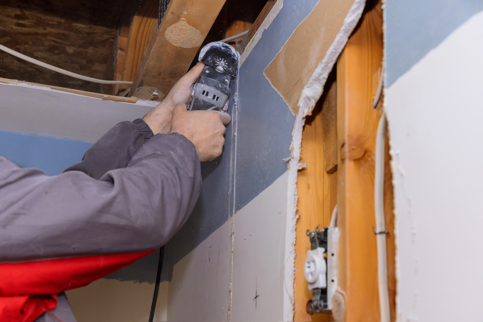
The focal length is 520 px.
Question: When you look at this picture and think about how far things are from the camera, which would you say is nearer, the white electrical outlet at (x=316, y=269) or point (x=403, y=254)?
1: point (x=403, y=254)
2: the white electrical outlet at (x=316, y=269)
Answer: 1

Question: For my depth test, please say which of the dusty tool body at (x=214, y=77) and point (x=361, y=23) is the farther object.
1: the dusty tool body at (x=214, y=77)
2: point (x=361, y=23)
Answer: 1

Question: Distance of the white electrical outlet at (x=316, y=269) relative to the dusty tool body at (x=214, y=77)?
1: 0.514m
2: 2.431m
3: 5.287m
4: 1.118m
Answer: 1

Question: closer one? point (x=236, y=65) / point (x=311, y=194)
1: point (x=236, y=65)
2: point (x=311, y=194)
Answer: 2

